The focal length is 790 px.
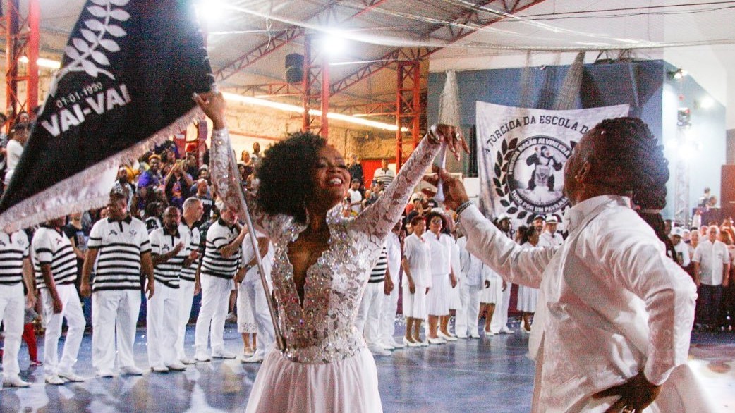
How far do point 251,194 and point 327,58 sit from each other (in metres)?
19.8

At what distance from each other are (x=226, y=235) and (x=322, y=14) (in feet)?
41.1

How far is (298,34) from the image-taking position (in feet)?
75.9

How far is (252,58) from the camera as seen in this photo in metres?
24.3

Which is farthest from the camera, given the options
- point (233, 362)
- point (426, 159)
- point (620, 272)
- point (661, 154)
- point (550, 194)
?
point (550, 194)

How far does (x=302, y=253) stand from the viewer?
3561mm

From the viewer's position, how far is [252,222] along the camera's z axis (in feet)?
12.3

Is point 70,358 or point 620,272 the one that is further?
point 70,358

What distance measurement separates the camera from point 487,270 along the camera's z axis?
1370 centimetres

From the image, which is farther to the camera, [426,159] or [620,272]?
[426,159]

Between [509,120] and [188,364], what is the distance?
7.25m

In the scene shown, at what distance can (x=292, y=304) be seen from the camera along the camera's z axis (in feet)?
11.6

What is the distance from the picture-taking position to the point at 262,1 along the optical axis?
19.2 metres

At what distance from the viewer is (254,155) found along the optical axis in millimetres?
20141

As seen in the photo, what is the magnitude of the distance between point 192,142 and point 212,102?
722 inches

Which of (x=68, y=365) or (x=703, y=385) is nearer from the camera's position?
(x=703, y=385)

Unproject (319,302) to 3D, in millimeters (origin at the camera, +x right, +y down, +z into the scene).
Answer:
(-211, 427, 3480)

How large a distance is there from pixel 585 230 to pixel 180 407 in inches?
215

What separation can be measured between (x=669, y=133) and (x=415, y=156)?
1899cm

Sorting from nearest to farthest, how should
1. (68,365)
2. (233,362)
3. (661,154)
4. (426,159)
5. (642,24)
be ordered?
(661,154) → (426,159) → (68,365) → (233,362) → (642,24)

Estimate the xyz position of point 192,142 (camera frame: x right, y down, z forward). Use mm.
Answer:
(-4771, -1745, 21469)

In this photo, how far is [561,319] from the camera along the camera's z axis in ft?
8.40

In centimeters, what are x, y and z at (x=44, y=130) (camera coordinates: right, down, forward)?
(-132, -31, 320)
